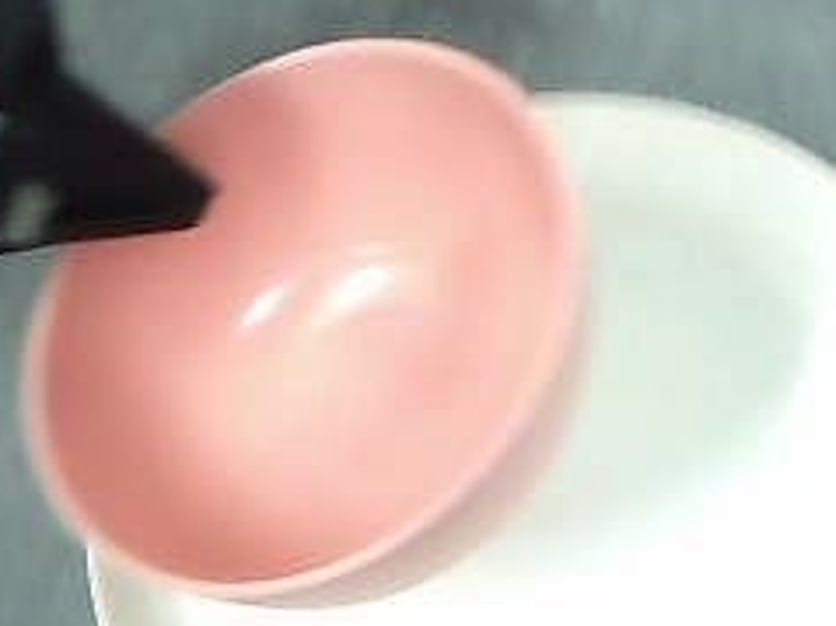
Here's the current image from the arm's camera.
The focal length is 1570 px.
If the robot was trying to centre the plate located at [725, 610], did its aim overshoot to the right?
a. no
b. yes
a.
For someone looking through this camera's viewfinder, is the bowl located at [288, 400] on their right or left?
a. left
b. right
a.
